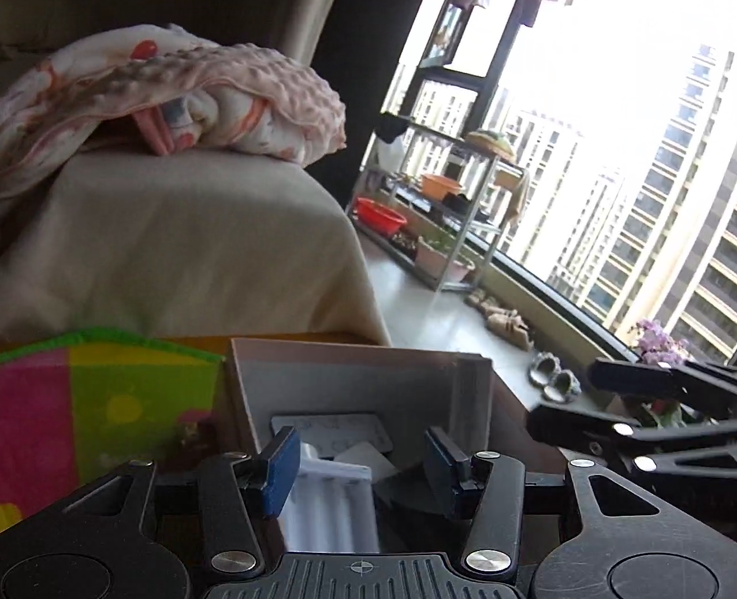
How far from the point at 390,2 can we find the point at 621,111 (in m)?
1.69

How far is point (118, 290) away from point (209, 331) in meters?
0.09

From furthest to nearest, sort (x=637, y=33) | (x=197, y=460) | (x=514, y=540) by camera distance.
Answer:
(x=637, y=33), (x=197, y=460), (x=514, y=540)

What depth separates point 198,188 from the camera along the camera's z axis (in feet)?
0.94

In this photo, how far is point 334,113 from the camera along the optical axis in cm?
41.1

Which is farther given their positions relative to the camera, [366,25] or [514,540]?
[366,25]

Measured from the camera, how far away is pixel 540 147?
7.223ft

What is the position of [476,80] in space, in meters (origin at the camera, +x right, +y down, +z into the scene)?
(0.673, -1.372, 2.392)

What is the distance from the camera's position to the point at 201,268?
12.26 inches

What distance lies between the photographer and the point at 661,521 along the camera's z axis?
0.194ft

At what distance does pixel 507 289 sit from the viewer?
217.4 centimetres

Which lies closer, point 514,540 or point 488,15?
point 514,540

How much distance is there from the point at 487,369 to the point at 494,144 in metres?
1.86

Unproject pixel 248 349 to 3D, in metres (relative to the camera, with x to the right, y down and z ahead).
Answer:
(-0.068, 0.028, 0.238)

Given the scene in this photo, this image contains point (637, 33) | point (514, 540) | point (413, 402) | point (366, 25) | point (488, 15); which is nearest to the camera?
point (514, 540)

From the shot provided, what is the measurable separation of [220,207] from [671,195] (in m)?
2.16

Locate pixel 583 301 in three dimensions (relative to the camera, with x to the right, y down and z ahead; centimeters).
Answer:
(111.4, -0.3, 204.7)

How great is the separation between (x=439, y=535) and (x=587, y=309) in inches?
83.25

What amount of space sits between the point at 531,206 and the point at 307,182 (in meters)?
2.15

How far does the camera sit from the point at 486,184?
1.95 metres

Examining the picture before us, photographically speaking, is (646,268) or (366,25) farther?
(646,268)

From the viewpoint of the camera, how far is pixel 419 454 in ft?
0.98

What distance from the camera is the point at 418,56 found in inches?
108.93
